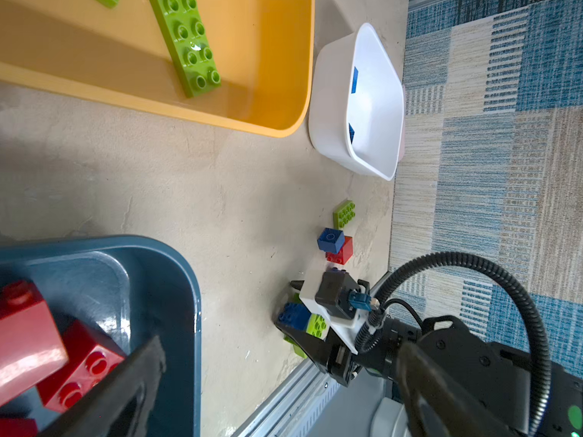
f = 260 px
**Checking: how far is the surface at (304, 404) from my camera right now in millimetres?**
419

**Does the camera see the surface at (1, 383) from a shorter distance than the surface at (229, 412)? Write 1 for yes and 0 for no.**
1

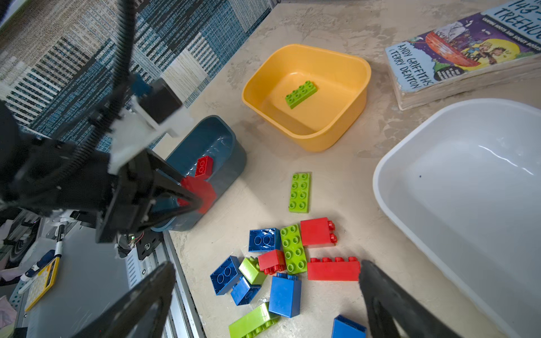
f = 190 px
**Checking: how far is the surface at (239, 222) from my camera right now in millimetres?**
369

**Does the camera see the surface at (56, 168) from a shorter distance than the surface at (287, 311)? Write 1 for yes and 0 for no.**
1

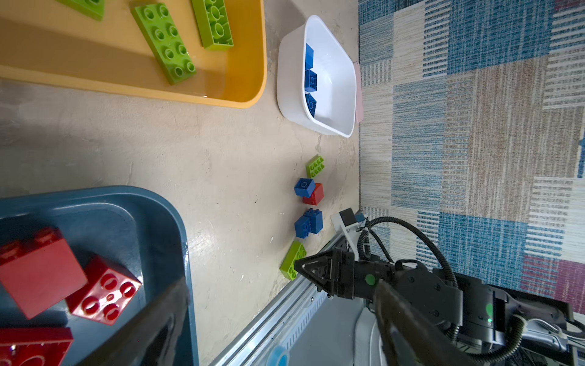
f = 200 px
**Checking: how far is the surface at (312, 153) from my camera right now in millimetres?**
470

**Does the camera see the surface at (140, 296) from a shorter distance than the surface at (406, 217)? Write 1 for yes and 0 for no.**
1

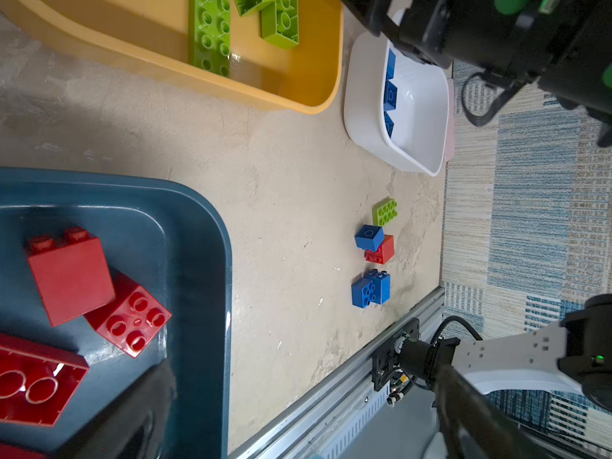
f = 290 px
**Checking: how far is the surface at (295, 348) from my camera right now in millimetres?**
346

**Does the camera see the surface at (409, 277) from a shorter distance than the surface at (36, 331)? Write 1 for yes and 0 for no.**
0

